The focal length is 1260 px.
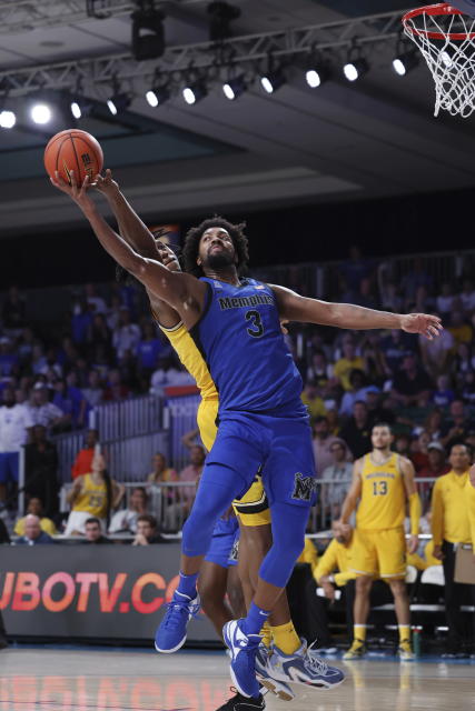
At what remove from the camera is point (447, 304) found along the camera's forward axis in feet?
69.1

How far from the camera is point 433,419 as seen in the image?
17.7 metres

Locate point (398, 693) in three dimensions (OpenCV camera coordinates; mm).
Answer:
(1167, 2451, 9109)

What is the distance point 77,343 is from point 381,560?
12.5 metres

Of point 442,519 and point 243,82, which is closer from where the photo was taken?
point 442,519

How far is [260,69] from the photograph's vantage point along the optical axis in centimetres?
1631

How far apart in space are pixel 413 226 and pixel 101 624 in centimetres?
1247

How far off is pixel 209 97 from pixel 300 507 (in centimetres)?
1235

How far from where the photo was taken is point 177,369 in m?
21.6

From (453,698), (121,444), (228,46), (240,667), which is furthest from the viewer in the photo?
(121,444)

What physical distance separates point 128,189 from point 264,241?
3121 millimetres

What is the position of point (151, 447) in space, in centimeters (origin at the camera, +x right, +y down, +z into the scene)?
(-135, 145, 1983)

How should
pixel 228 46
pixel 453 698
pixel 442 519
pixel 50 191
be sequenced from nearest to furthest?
pixel 453 698 → pixel 442 519 → pixel 228 46 → pixel 50 191

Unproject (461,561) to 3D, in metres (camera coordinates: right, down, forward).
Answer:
(2.25, 2.07, 12.64)

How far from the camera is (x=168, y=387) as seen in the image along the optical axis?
21.3 metres

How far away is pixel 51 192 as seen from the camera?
24.9m

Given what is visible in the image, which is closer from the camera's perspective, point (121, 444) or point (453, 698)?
point (453, 698)

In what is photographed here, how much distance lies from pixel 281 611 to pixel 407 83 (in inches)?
487

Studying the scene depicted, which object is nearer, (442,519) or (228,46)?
(442,519)

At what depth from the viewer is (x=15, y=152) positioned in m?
22.6

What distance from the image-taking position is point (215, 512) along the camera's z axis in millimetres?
6672

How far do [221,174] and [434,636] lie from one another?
1174 cm

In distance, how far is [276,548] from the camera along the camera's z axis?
6883mm
